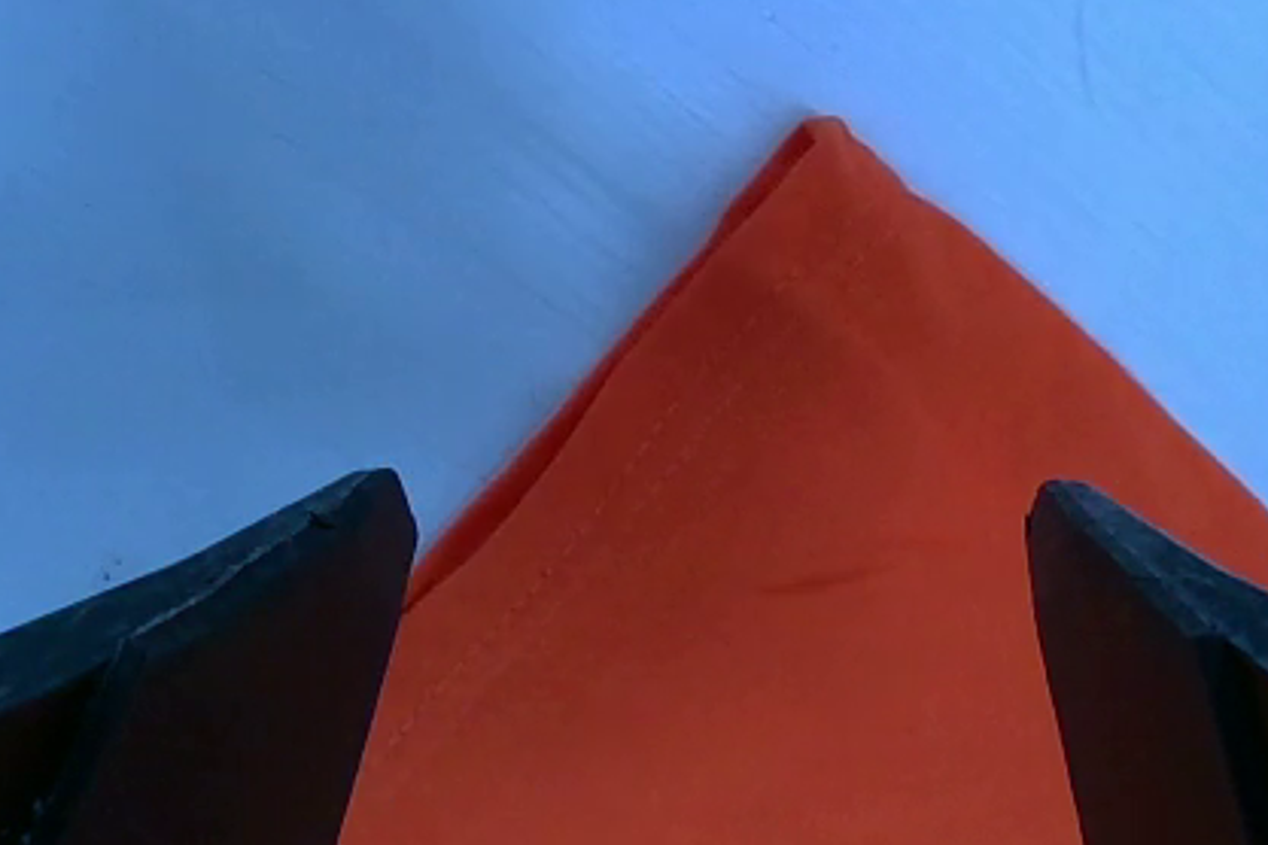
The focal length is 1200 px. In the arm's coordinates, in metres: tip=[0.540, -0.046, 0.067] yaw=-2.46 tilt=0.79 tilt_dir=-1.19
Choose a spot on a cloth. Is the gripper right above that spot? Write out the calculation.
Cloth: pixel (713, 813)
Where the gripper would land: (646, 439)
Offset right in the image ≈ 0.011 m
Offset up in the image ≈ -0.067 m
Image right, in the arm's axes = (cos(yaw), sin(yaw)) = (cos(-2.46), sin(-2.46)) = (-0.777, -0.630)
Image up, in the arm's axes = (-sin(yaw), cos(yaw)) = (0.630, -0.777)
Move = offset right * image right + offset up * image up = 0.011 * (-0.777, -0.630) + (-0.067) * (0.630, -0.777) = (-0.051, 0.045) m
Goal = tip + move = (0.540, -0.046) + (-0.051, 0.045) = (0.489, -0.001) m
Distance to move = sqrt((-0.051)^2 + 0.045^2) = 0.068 m
Lined up (within 0.02 m)? 0.068 >= 0.02, so no
